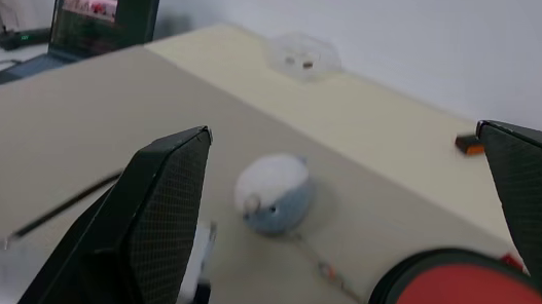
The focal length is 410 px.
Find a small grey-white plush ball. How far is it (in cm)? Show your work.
Position in the image: (274, 194)
Opposite edges: (259, 158), (289, 231)
Apparent span = √((289 - 259)² + (231 - 158)²) = 79 px
Real span ≈ 7.6 cm
Distance from the camera = focal length × real span / apparent span = 410 × 7.6 / 79 = 39.4 cm
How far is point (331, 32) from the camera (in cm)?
75.1
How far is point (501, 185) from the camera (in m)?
0.095
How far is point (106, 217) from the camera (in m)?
0.064
